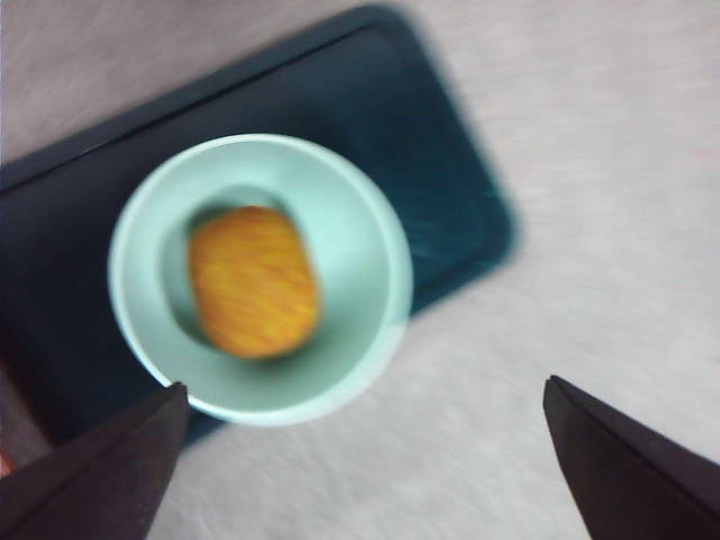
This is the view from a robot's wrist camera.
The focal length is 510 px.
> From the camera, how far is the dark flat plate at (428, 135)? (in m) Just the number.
0.289
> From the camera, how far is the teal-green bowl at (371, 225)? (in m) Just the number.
0.232
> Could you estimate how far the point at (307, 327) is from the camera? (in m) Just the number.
0.238
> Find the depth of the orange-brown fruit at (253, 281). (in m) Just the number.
0.226
